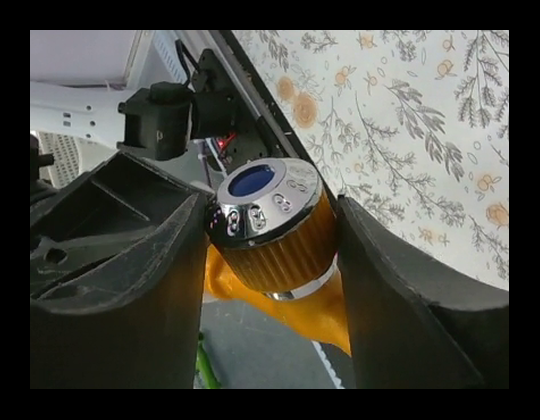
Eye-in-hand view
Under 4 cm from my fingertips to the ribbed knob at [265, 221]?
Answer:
Yes.
